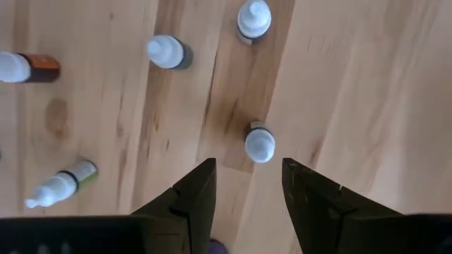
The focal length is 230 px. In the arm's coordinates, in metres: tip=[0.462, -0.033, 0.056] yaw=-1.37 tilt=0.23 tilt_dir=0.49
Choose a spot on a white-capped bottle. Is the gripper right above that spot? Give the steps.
White-capped bottle: at (260, 143)
Going straight down, the gripper lands at: (251, 158)
Error right in the picture ~ 0.006 m
Error up in the picture ~ 0.007 m
Picture right, in the arm's axes = (cos(yaw), sin(yaw)) = (cos(-1.37), sin(-1.37)) = (0.199, -0.980)
Picture up, in the arm's axes = (-sin(yaw), cos(yaw)) = (0.980, 0.199)
Move = error right * picture right + error up * picture up = 0.006 * (0.199, -0.980) + 0.007 * (0.980, 0.199) = (0.008, -0.004) m
New position = tip + move = (0.462, -0.033) + (0.008, -0.004) = (0.470, -0.037) m
Distance to move = sqrt(0.008**2 + (-0.004)**2) = 0.009 m
Lined up (within 0.02 m)? 0.009 < 0.02, so yes
